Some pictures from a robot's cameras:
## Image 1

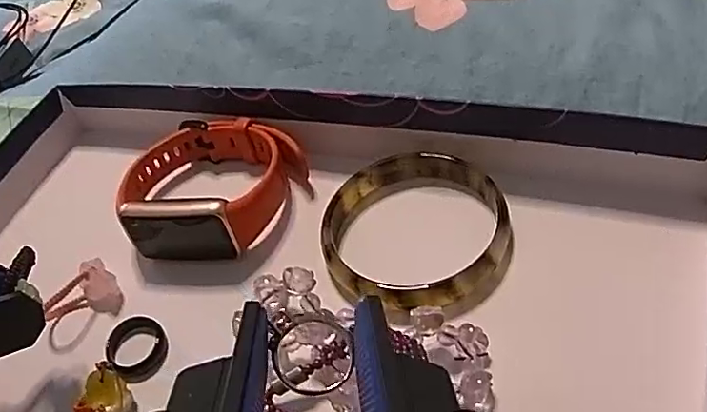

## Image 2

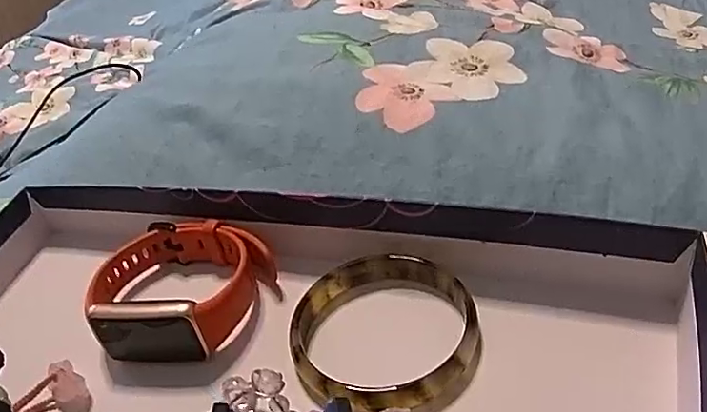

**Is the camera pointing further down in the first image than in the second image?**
yes

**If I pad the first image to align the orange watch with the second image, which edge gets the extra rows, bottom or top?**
top

